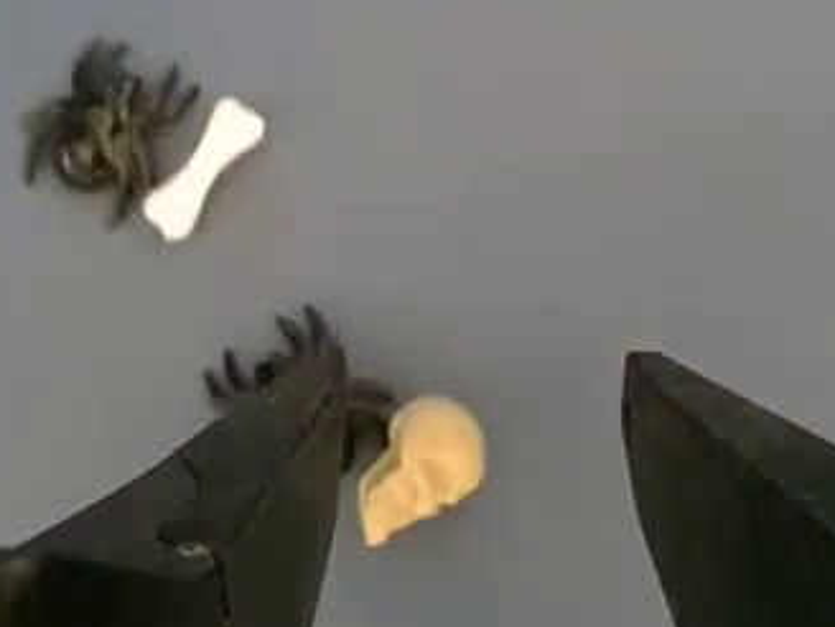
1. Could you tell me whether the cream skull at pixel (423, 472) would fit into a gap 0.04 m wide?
Yes.
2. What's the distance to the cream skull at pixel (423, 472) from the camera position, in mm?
123 mm.
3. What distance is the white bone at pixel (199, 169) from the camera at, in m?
0.141 m.
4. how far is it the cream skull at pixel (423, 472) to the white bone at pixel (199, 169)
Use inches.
2.5 in.
